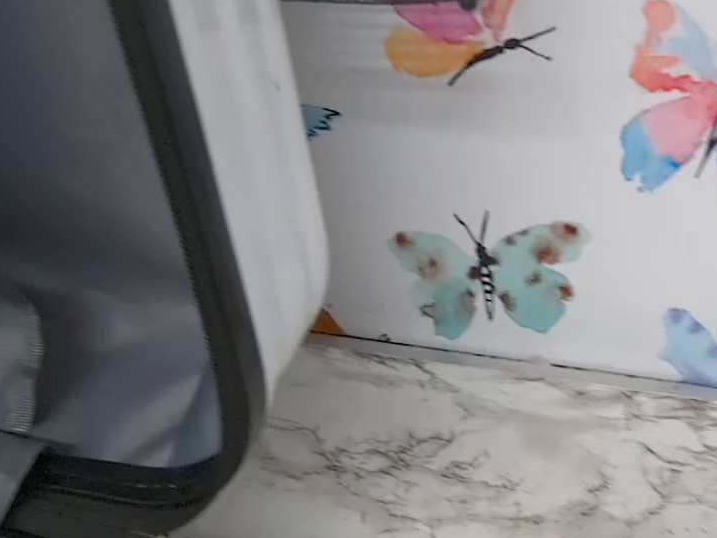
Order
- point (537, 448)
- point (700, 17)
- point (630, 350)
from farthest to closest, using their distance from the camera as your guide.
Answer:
1. point (630, 350)
2. point (537, 448)
3. point (700, 17)

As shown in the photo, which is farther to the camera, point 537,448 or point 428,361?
point 428,361

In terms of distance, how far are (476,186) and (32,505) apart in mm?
335

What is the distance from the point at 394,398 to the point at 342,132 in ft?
0.601

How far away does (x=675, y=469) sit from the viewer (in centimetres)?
41.0

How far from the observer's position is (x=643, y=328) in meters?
0.495

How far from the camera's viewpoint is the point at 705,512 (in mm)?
381

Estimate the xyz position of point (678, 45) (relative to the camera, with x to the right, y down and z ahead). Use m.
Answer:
(0.195, -0.125, 0.402)

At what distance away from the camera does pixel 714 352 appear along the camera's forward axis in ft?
1.595

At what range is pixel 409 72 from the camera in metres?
0.460

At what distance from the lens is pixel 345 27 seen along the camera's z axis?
462mm

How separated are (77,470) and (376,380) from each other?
256 millimetres

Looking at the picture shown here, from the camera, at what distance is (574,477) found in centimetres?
41.2

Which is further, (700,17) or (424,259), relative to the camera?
(424,259)

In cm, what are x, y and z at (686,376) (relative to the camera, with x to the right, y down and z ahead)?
(25.6, 7.9, 50.0)

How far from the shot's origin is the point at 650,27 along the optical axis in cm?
40.2

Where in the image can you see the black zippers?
(170, 134)

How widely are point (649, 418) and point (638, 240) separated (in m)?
0.117
